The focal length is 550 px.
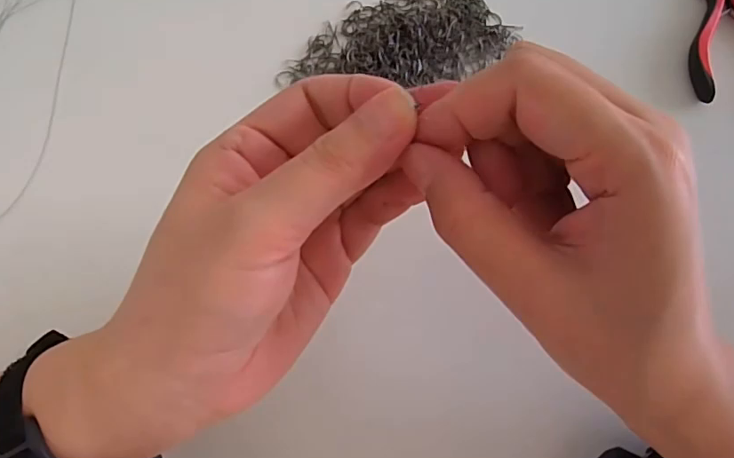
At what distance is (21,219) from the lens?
0.932ft

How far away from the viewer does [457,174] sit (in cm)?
15.2

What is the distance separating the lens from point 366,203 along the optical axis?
209 mm

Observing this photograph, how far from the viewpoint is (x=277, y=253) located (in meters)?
0.151

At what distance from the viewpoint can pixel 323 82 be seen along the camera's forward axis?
17.8 cm

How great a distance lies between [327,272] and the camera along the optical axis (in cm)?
20.2

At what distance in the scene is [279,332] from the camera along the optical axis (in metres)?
0.185

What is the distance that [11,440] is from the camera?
0.166 meters

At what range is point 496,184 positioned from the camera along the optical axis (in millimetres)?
158

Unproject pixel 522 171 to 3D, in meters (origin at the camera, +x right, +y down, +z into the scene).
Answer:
(0.049, -0.018, 0.164)
